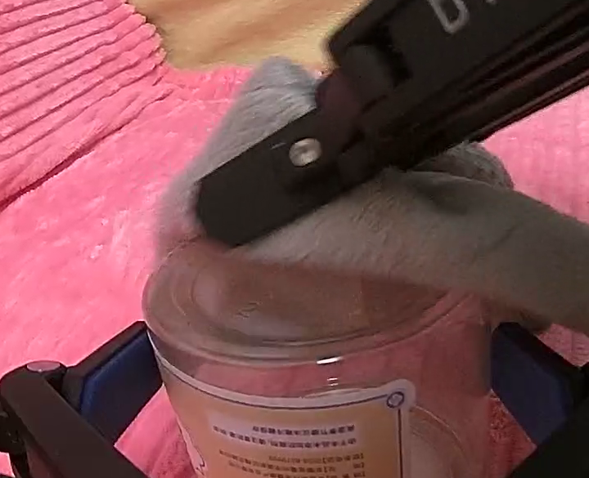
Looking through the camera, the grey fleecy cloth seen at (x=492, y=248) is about 111 millimeters away.
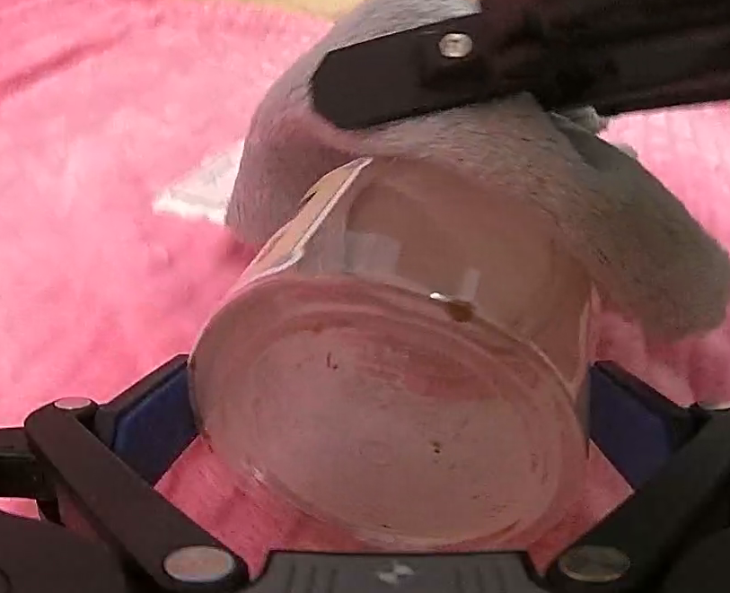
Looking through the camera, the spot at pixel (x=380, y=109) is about 136 millimeters away.
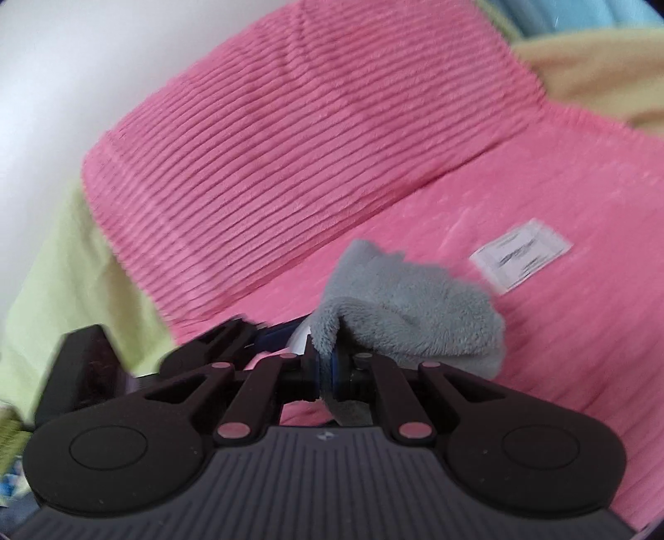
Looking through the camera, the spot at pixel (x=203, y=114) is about 447 millimeters away.
